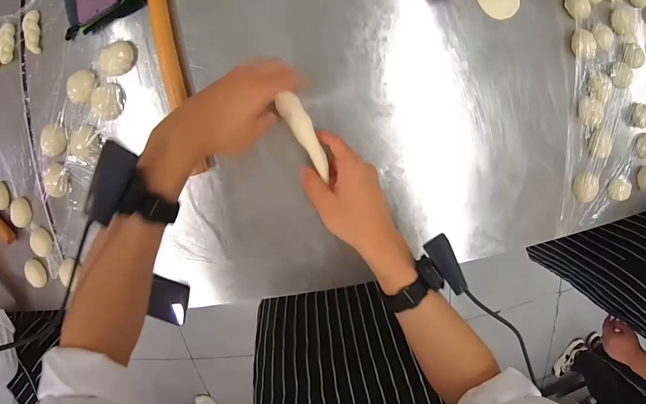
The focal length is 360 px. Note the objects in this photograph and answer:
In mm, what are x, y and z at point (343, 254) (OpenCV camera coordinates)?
(29, 74, 515)

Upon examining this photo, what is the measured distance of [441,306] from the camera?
1.249 feet

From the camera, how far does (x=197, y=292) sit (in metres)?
0.58

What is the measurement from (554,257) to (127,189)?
1.06 m

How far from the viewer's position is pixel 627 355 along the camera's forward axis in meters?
0.58

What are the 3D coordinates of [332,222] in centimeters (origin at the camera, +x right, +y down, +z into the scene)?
(1.0, 2.2, 39.7)

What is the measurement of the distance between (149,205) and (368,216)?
22.6 cm

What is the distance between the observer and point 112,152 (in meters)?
0.27

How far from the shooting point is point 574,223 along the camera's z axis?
51.2 centimetres

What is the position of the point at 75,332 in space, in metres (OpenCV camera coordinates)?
(-0.225, 0.116, 0.254)

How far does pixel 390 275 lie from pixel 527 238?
29.9cm

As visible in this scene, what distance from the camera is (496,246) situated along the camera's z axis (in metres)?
0.53

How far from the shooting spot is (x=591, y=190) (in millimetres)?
486

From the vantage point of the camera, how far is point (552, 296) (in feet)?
5.00

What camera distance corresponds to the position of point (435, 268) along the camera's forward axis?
0.38 meters
